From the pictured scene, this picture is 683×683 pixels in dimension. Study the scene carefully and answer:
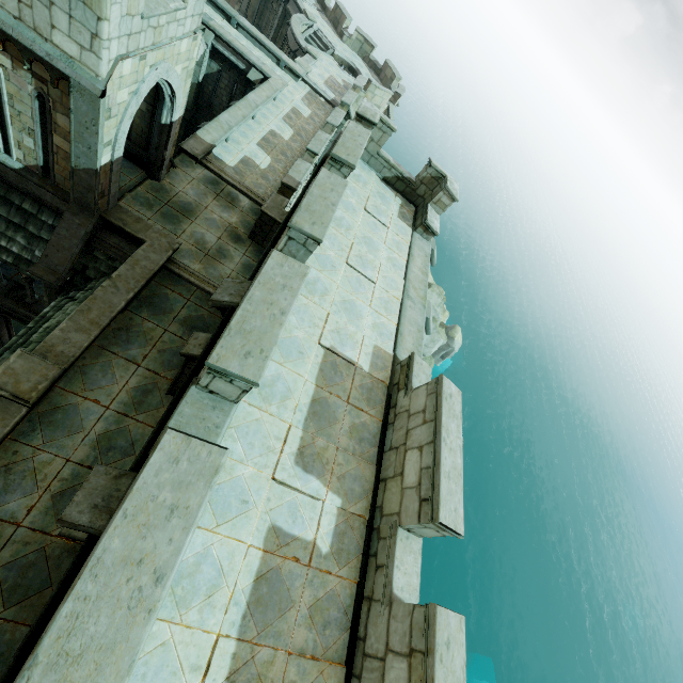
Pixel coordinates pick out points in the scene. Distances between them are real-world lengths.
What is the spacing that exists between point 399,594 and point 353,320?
4.81 metres

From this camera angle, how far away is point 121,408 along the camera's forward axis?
8359 millimetres

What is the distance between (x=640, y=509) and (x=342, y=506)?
100383 mm

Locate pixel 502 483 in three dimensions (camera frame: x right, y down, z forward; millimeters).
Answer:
(23339, 20703, 49625)

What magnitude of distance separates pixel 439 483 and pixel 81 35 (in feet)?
32.7

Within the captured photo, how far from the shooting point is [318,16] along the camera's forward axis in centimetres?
2981

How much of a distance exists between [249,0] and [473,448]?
189ft

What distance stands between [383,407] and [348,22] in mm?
37119

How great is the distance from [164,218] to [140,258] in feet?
8.40

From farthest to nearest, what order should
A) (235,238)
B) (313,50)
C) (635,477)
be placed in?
(635,477) → (313,50) → (235,238)

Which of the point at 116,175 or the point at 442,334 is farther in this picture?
the point at 442,334

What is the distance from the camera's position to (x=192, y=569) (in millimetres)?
3908

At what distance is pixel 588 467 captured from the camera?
7250 cm

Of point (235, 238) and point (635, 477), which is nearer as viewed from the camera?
point (235, 238)

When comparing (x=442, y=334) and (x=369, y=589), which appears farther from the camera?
(x=442, y=334)

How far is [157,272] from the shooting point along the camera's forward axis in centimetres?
1052

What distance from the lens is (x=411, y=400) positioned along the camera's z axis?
626 cm

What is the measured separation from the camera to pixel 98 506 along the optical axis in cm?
368

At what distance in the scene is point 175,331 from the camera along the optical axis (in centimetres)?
1000

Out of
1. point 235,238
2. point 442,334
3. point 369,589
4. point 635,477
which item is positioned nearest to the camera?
point 369,589

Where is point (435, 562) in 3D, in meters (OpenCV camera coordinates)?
(13.47, 31.59, 48.72)

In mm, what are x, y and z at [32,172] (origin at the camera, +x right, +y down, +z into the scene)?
(-8192, -4485, 9055)

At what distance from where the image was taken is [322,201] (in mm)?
6406
